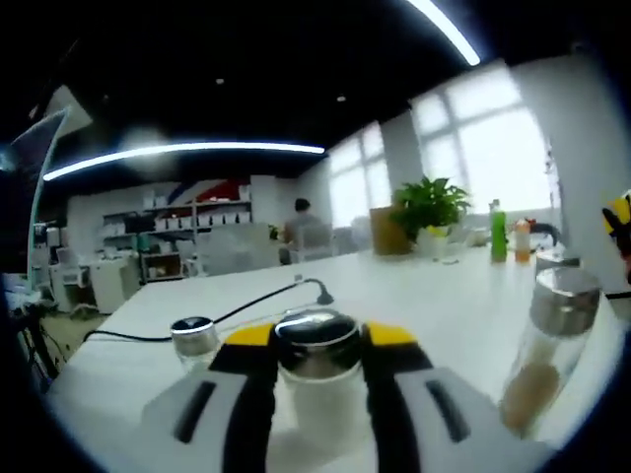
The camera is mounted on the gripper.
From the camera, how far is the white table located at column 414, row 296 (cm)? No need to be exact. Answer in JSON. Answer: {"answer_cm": 40}
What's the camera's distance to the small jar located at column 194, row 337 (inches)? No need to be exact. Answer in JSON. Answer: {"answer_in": 5}
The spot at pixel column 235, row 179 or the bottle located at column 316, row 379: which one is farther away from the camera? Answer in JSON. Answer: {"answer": "spot at pixel column 235, row 179"}
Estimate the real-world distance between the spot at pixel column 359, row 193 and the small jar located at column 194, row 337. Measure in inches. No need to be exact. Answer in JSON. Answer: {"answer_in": 147}
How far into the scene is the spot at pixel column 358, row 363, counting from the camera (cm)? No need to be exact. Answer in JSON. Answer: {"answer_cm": 9}
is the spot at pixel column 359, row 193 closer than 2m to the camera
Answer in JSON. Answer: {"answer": false}
